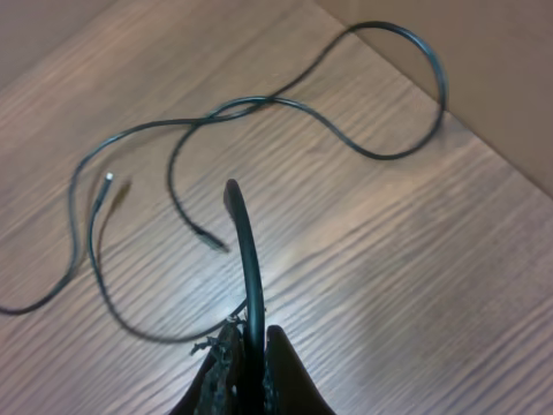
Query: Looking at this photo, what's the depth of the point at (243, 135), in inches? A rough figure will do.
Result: 15
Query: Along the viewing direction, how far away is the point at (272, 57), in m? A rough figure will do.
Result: 0.40
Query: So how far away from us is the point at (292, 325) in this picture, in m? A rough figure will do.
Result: 0.33
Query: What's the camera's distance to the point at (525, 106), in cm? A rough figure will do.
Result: 29
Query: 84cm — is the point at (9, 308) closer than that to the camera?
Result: yep
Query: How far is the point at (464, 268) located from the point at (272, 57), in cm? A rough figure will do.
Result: 28
